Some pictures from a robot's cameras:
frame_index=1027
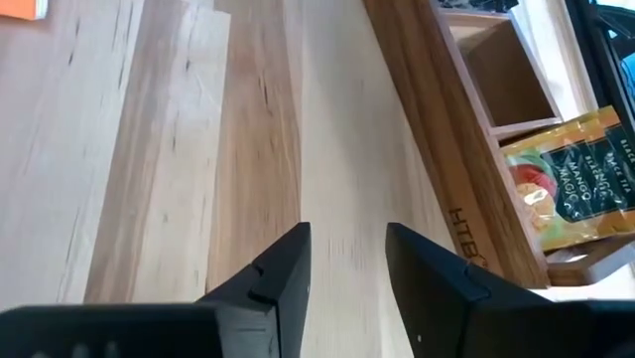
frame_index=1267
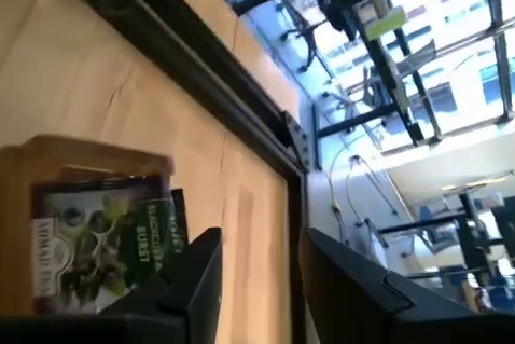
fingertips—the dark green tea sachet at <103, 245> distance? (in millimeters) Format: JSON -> {"result_mm": 66}
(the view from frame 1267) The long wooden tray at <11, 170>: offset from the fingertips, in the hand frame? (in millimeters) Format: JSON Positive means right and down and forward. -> {"right_mm": -93, "down_mm": -15, "forward_mm": 25}
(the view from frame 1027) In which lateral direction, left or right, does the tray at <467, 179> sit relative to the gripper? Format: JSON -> {"result": "right"}
